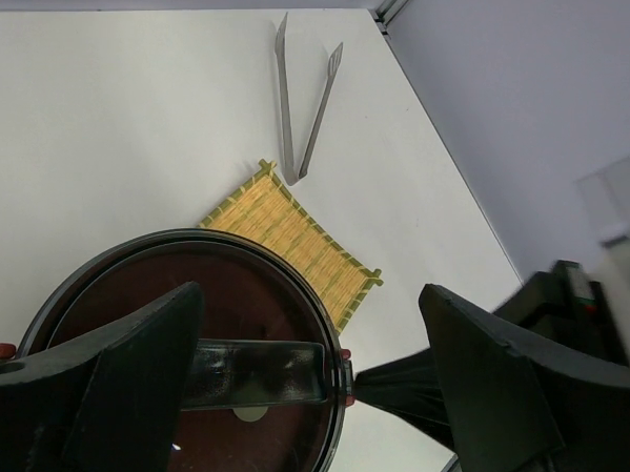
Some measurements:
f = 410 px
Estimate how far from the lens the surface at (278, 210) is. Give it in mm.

518

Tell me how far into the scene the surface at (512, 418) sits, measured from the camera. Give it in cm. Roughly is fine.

8

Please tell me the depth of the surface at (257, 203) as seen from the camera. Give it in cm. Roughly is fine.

50

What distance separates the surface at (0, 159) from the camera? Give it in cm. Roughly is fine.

38

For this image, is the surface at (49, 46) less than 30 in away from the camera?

yes

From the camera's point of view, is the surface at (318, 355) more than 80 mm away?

yes

